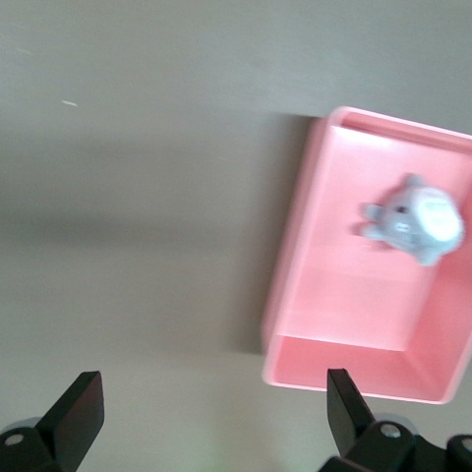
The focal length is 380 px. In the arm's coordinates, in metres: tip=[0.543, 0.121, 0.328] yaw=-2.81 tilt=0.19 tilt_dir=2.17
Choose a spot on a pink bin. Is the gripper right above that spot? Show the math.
Pink bin: at (354, 305)
Going straight down, the gripper lands at: (215, 208)
Offset right in the image ≈ 0.191 m
Offset up in the image ≈ -0.147 m
Image right, in the arm's axes = (cos(yaw), sin(yaw)) = (cos(-2.81), sin(-2.81)) = (-0.946, -0.326)
Image up, in the arm's axes = (-sin(yaw), cos(yaw)) = (0.326, -0.946)
Move = offset right × image right + offset up × image up = 0.191 × (-0.946, -0.326) + (-0.147) × (0.326, -0.946) = (-0.229, 0.077) m
New position = tip + move = (0.543, 0.121) + (-0.229, 0.077) = (0.314, 0.198) m
Distance to move = √((-0.229)² + 0.077²) = 0.242 m
Lined up (within 0.02 m)? 0.242 ≥ 0.02, so no
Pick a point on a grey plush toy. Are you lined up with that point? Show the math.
Grey plush toy: at (420, 221)
Going straight down, the gripper lands at: (215, 208)
Offset right in the image ≈ 0.233 m
Offset up in the image ≈ -0.008 m
Image right, in the arm's axes = (cos(yaw), sin(yaw)) = (cos(-2.81), sin(-2.81)) = (-0.946, -0.326)
Image up, in the arm's axes = (-sin(yaw), cos(yaw)) = (0.326, -0.946)
Move = offset right × image right + offset up × image up = 0.233 × (-0.946, -0.326) + (-0.008) × (0.326, -0.946) = (-0.223, -0.068) m
New position = tip + move = (0.543, 0.121) + (-0.223, -0.068) = (0.320, 0.053) m
Distance to move = √((-0.223)² + (-0.068)²) = 0.233 m
Lined up (within 0.02 m)? 0.233 ≥ 0.02, so no
